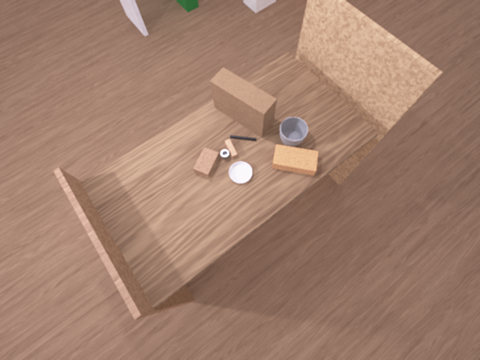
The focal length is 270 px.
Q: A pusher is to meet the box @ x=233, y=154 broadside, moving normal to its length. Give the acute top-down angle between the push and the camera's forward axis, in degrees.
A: 66 deg
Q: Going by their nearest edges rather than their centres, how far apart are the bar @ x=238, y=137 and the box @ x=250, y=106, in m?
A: 0.018 m
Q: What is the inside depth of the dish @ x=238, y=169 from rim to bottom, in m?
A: 0.013 m
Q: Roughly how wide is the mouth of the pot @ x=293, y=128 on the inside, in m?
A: 0.098 m
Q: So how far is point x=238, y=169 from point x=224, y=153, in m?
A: 0.088 m
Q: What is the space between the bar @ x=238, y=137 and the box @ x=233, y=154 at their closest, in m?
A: 0.014 m
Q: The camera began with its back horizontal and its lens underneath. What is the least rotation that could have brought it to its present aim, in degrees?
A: 21 deg
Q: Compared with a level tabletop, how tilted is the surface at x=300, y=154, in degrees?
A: 0 deg
